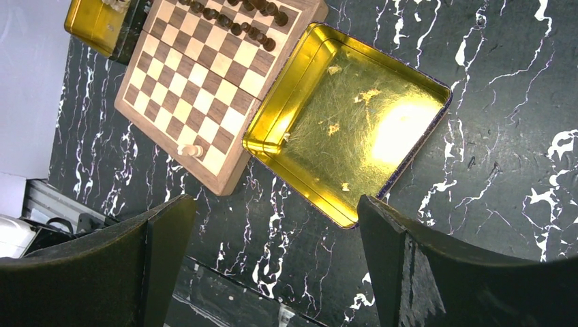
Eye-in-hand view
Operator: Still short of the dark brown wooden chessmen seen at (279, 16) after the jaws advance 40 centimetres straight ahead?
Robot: No.
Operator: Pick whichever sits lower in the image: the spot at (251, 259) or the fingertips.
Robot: The spot at (251, 259).
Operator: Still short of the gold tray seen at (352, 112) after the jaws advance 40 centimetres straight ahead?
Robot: No.
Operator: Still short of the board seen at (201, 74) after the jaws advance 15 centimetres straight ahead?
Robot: Yes.
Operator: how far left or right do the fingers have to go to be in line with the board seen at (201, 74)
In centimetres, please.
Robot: Left: 11.7 centimetres.
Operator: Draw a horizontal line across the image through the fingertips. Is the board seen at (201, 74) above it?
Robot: Yes.
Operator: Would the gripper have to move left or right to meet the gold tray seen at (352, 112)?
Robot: Right.
